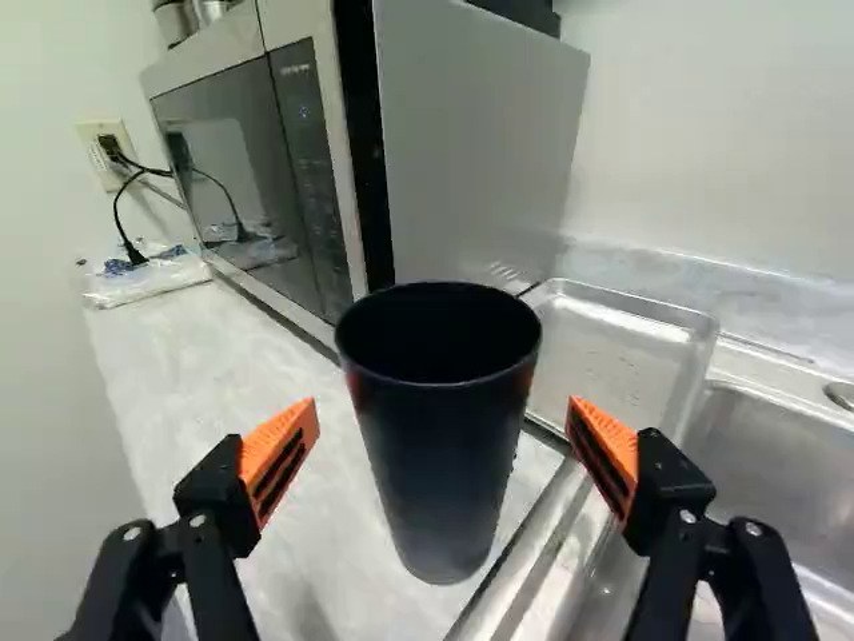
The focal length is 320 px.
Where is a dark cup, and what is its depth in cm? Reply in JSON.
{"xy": [437, 354], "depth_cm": 18.7}
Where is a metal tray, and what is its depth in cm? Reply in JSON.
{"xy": [630, 353], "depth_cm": 39.4}
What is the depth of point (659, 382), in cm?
34.1
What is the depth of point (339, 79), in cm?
18.6
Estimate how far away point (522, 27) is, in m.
0.279
